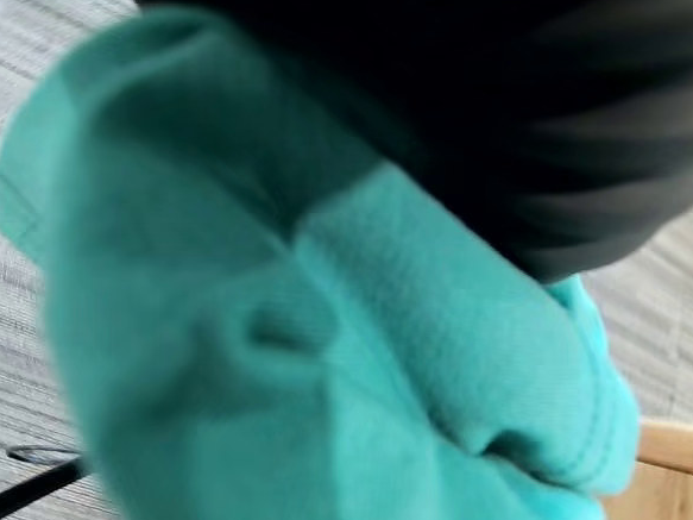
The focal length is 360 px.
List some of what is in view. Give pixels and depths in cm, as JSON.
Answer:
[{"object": "teal cloth", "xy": [326, 377], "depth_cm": 6.1}]

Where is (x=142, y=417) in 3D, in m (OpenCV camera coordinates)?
(-0.035, 0.027, 0.061)

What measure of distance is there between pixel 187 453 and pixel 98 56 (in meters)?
0.07

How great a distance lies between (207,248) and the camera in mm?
64

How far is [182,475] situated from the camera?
0.06 meters

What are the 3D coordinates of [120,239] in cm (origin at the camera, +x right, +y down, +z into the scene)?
(-3.9, -0.3, 6.5)

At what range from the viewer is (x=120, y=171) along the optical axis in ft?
0.21

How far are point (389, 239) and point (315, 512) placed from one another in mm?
48

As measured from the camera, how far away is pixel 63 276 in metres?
0.07

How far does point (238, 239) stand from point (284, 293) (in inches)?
0.49

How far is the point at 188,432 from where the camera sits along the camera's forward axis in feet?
0.20

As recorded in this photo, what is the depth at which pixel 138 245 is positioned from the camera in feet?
0.21

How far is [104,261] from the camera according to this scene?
65 mm

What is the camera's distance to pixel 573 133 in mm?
61

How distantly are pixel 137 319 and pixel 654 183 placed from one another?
9.6cm
